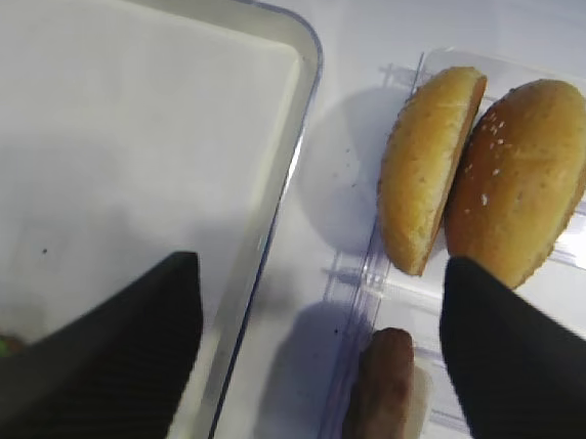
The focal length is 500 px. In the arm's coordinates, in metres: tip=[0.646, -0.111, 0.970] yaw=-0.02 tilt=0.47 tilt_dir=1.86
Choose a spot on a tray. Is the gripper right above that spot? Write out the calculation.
Tray: pixel (156, 95)
Where the gripper would land: (368, 243)
Gap right in the image ≈ -0.126 m
Gap up in the image ≈ 0.087 m
Image right, in the arm's axes = (cos(yaw), sin(yaw)) = (cos(-0.02), sin(-0.02)) = (1.000, -0.020)
Image up, in the arm's axes = (-sin(yaw), cos(yaw)) = (0.020, 1.000)
Move = gap right · image right + gap up · image up = -0.126 · (1.000, -0.020) + 0.087 · (0.020, 1.000) = (-0.124, 0.090) m
New position = tip + move = (0.646, -0.111) + (-0.124, 0.090) = (0.522, -0.021) m
Distance to move = √((-0.124)² + 0.090²) = 0.153 m
Lined up (within 0.02 m)? 0.153 ≥ 0.02, so no
